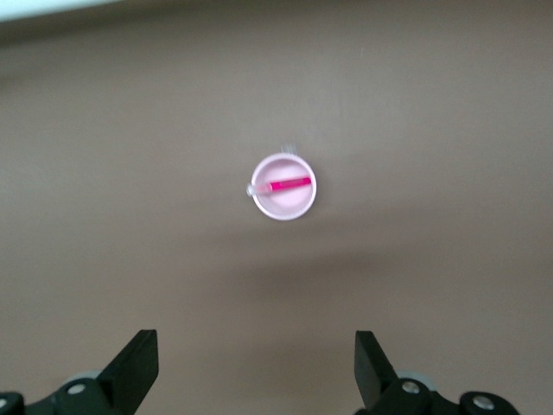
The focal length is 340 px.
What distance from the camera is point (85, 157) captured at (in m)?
0.573

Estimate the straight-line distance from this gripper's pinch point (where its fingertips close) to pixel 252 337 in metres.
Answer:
0.465

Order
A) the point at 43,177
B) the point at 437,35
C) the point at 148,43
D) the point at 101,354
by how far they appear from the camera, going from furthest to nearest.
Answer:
the point at 101,354 > the point at 43,177 > the point at 148,43 > the point at 437,35

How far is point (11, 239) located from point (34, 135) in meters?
0.199

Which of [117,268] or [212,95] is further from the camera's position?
[117,268]

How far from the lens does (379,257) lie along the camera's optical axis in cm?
55.6

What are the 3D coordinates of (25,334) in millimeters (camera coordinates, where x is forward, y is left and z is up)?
(637, 486, -236)

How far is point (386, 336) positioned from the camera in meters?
0.576

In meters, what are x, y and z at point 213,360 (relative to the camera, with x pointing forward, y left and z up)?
(0.611, 0.120, -0.274)

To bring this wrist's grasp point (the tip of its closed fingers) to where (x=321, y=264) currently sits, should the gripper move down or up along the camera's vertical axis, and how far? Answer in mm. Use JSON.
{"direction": "down", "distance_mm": 27}

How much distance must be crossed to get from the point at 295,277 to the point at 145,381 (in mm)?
447

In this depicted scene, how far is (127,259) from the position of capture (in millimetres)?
595

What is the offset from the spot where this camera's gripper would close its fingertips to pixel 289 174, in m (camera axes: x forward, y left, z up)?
(0.352, -0.025, 0.119)

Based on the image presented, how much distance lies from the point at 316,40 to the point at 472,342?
56.0 cm

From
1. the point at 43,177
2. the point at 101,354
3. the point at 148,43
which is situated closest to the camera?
the point at 148,43

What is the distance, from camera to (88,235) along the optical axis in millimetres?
595

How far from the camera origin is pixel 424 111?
51.5cm

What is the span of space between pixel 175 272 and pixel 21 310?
1.048ft

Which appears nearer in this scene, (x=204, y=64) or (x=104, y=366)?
(x=204, y=64)

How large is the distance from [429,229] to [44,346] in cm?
73.7

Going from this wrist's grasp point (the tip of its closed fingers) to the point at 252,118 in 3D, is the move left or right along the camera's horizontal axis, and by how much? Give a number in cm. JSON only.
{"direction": "left", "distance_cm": 3.2}

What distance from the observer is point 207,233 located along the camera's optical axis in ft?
1.886

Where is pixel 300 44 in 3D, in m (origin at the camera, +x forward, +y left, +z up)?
(0.516, -0.033, 0.258)

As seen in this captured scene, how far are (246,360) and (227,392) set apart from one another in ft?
0.258

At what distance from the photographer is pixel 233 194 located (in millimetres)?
561

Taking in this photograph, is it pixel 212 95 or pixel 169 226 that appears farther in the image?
pixel 169 226

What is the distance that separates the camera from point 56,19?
1.779 feet
